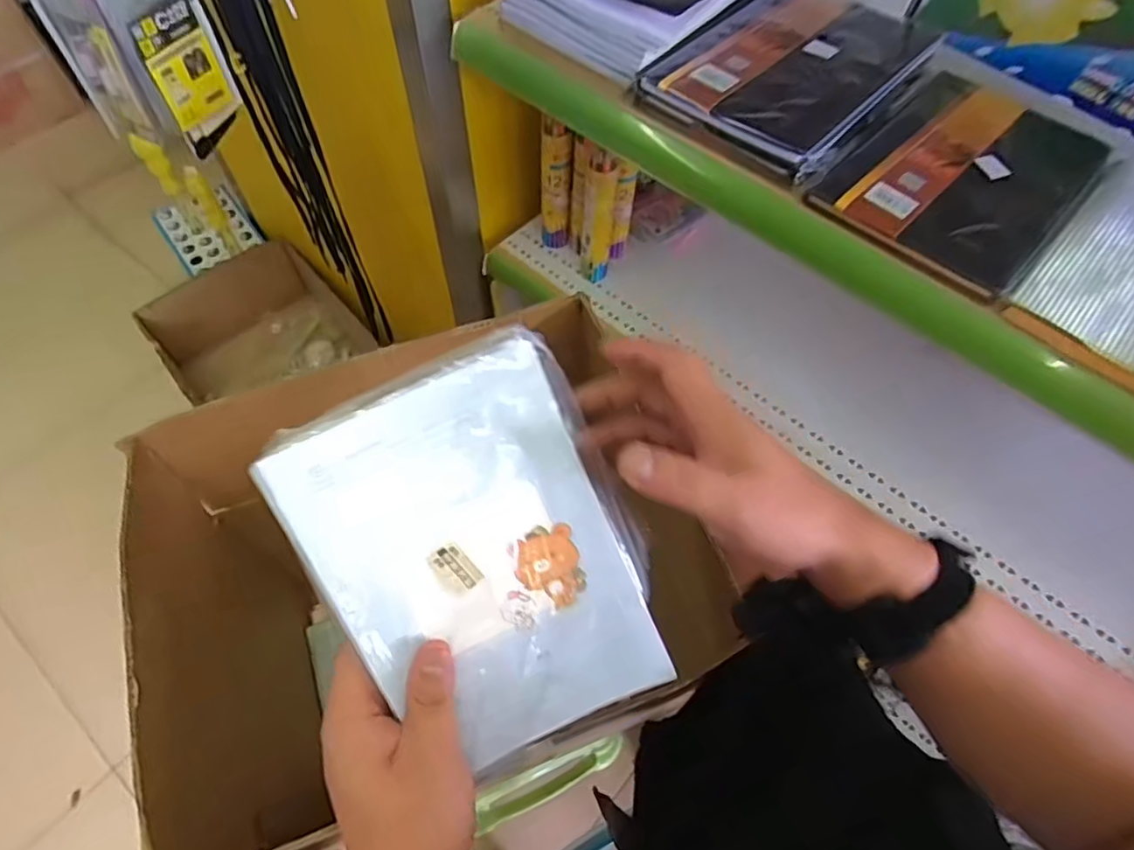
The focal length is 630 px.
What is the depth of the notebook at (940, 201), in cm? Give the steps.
Endpoints: (806, 199), (1110, 148)
Physical size ≈ 22.8 cm
Apparent size = √((1110 − 806)² + (199 − 148)²) = 308 px
Depth = focal length × physical size / apparent size = 630 × 22.8 / 308 = 46.6 cm
